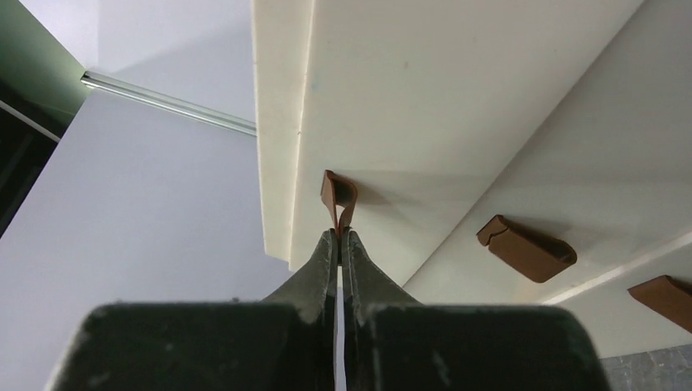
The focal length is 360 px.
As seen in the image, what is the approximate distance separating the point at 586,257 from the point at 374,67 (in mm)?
127

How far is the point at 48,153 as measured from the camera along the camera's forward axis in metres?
2.17

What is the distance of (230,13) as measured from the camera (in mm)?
630

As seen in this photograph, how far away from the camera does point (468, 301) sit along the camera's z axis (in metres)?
0.24

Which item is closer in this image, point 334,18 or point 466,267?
point 334,18

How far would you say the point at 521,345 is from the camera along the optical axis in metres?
0.03

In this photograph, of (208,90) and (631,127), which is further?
(208,90)

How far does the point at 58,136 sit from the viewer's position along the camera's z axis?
2.08 meters

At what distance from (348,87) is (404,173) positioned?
46 mm

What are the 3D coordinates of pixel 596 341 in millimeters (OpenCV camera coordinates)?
(159, 93, 225)

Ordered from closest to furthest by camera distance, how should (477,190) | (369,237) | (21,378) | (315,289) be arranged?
(315,289) < (477,190) < (369,237) < (21,378)

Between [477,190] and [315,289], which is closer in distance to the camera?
[315,289]

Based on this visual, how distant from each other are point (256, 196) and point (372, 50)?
0.80 metres

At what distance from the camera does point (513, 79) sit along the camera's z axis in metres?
0.10

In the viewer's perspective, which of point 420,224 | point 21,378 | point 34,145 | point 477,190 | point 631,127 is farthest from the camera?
point 34,145

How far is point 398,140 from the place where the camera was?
0.14m

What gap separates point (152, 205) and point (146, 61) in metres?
0.33

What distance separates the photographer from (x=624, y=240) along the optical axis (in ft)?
0.47

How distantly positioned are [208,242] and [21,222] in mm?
419

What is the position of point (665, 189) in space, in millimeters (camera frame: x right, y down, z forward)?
(108, -2, 120)

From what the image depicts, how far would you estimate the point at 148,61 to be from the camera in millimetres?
798

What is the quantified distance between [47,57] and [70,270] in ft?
3.64

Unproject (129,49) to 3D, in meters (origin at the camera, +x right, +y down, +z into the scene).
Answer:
(-0.470, -0.318, 0.772)
